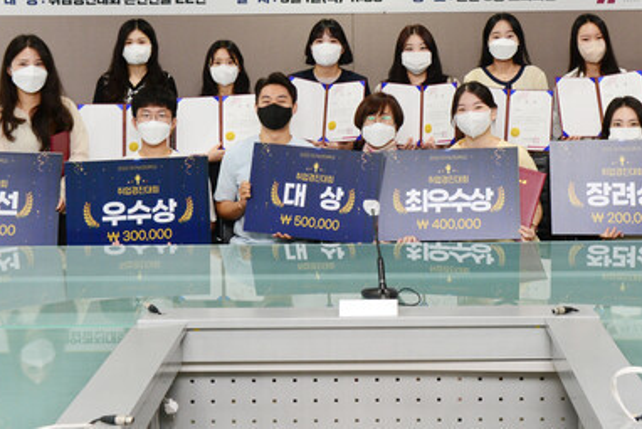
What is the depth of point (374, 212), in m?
3.060
